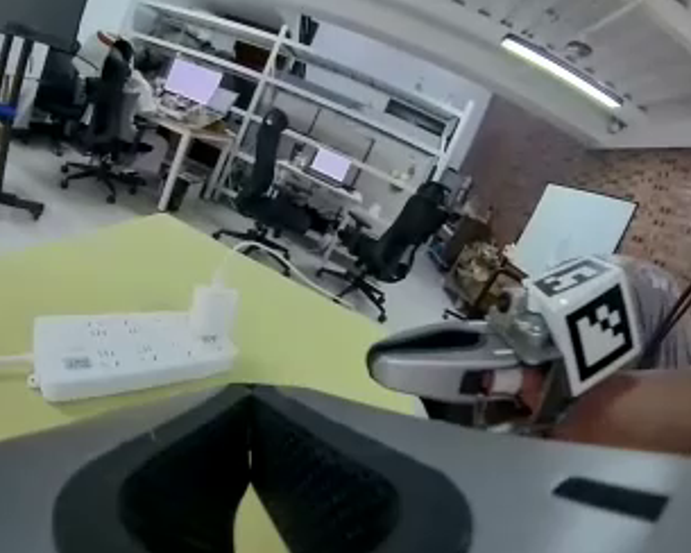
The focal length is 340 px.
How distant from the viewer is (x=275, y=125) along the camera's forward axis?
2.244 metres

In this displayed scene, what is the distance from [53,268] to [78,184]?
2428 mm

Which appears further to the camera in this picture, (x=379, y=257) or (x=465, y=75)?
(x=465, y=75)

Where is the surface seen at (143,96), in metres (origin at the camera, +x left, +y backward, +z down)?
(1.412, -1.951, -1.311)

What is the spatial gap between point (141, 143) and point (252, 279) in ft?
7.284

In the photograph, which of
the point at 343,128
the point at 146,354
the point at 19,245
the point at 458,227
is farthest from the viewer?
the point at 458,227

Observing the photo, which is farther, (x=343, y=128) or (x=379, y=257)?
(x=343, y=128)

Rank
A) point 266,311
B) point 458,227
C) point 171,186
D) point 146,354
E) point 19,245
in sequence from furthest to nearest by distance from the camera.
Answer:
1. point 458,227
2. point 171,186
3. point 19,245
4. point 266,311
5. point 146,354

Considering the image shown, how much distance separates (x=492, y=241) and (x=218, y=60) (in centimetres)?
474.4

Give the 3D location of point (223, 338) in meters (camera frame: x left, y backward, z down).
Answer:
(0.145, -0.397, 0.079)

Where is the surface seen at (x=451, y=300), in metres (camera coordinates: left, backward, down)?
(-1.364, -4.535, 0.313)

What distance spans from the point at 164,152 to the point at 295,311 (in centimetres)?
246.8

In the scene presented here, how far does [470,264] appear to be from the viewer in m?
4.777

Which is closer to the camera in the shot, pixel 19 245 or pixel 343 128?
pixel 19 245

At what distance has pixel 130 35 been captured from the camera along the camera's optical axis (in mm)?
2853

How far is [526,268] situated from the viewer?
10.495ft

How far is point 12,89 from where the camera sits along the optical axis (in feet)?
3.201

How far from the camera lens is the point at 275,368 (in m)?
0.448

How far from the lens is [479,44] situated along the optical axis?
10.344ft

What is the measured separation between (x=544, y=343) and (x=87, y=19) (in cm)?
419.7

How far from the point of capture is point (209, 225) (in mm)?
2639

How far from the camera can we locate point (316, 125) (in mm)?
4721

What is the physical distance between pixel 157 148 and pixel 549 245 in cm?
350.0
